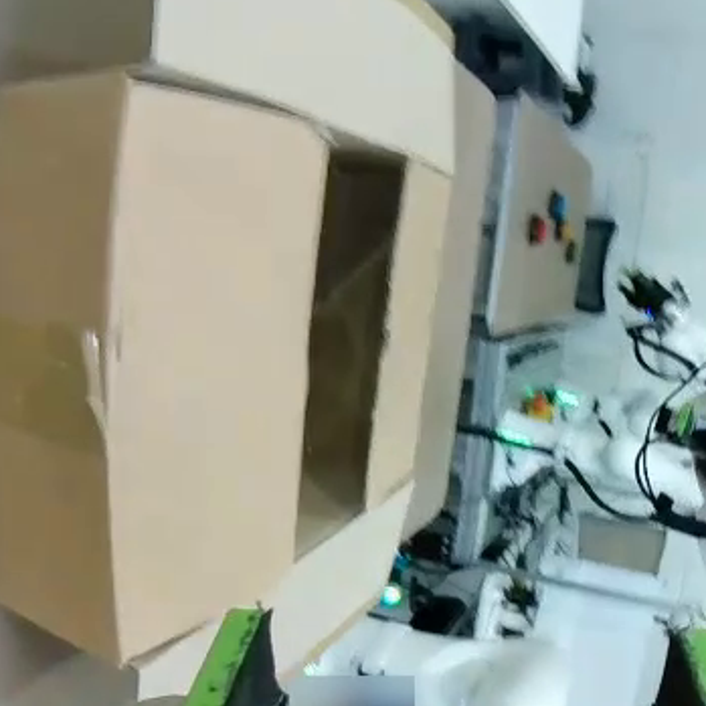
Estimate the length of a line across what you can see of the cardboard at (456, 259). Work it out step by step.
Actual size ~ 59.6 cm
Opposite edges: (426, 523), (477, 81)
Size in the image = sqrt((477 - 426)**2 + (523 - 81)**2) = 445 px
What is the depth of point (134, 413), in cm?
28.0
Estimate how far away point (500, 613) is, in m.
2.02
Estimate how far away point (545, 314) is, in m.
2.24
